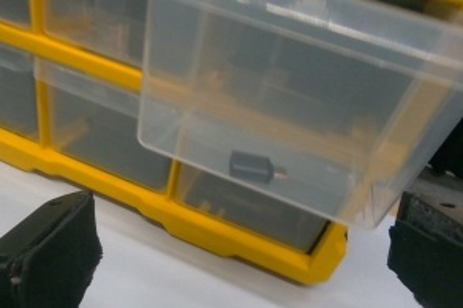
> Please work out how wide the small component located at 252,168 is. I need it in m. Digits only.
0.011
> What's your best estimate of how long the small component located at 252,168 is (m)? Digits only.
0.024
